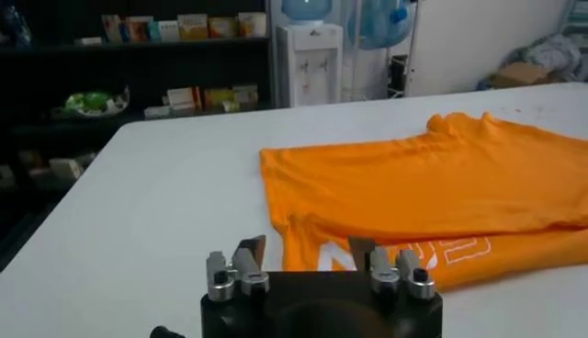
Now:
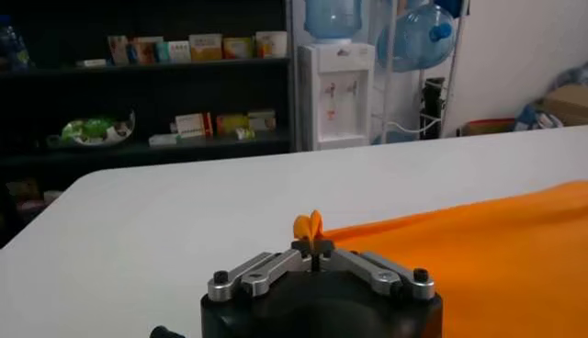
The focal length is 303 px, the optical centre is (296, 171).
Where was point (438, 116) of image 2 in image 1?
[401, 89]
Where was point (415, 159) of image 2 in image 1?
[345, 113]
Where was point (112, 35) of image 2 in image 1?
[106, 14]
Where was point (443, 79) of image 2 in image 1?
[406, 56]
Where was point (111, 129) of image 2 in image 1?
[110, 101]
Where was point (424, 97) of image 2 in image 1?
[390, 73]
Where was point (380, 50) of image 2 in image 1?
[350, 30]
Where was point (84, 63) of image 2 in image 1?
[81, 41]
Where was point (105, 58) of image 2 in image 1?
[100, 36]
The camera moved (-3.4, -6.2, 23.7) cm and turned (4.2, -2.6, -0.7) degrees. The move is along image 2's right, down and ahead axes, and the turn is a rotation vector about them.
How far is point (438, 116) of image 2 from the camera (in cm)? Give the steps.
In image 1: (401, 89)
Lens distortion: small
With the camera's turn undone = (401, 89) rotated by (-4.2, 2.6, 0.7) degrees = (416, 113)
Disparity in x = 416 − 438 = -22 px
Pixels from centre = 416 − 296 = 120 px
Depth = (focal length × move right − pixels from centre × move ahead) / disparity = (303 × (-3.4) − 120 × 23.7) / (-22) = (-1030.2 − 2844) / (-22) = -3874.2 / (-22) = 176.1 cm
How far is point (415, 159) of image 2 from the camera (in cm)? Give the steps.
In image 1: (345, 113)
Lens distortion: small
With the camera's turn undone = (345, 113) rotated by (-4.2, 2.6, 0.7) degrees = (359, 136)
Disparity in x = 359 − 415 = -56 px
Pixels from centre = 359 − 296 = 63 px
Depth = (focal length × move right − pixels from centre × move ahead) / disparity = (303 × (-3.4) − 63 × 23.7) / (-56) = (-1030.2 − 1493.1) / (-56) = -2523.3 / (-56) = 45.1 cm
